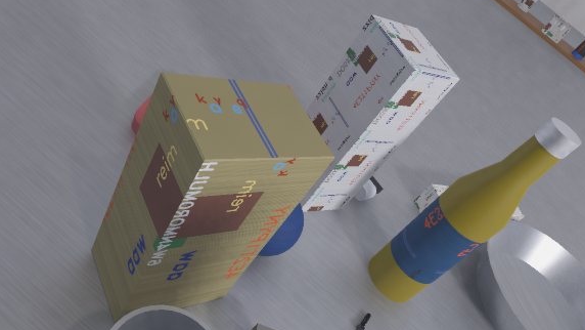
Given the box @ column 204, row 190 and the pan @ column 563, row 323, return the one farther from the camera.
The pan.
What's the z-distance of the bottle @ column 466, row 215 from the camera? Answer in cm. A rough figure will do.
42 cm.
which one closer to camera, point column 359, row 166 or point column 172, row 109?
Point column 172, row 109.
Where along the depth axis is point column 107, row 121, counting from the camera? Answer in cm. A rough figure will do.
47 cm.
Find the depth of point column 28, row 209. Answer in cm. A rough figure will do.
37 cm.
How far is it from the bottle @ column 466, row 215 over to the box @ column 204, row 190? Answer in cm. A rough figure will do.
26 cm.
How far does point column 368, row 157 lie from the point of view of this shot? Answer in cm. A rough figure will do.
49 cm.
camera to point column 393, row 288 distance pls
Answer in cm. A rough figure will do.
49 cm.
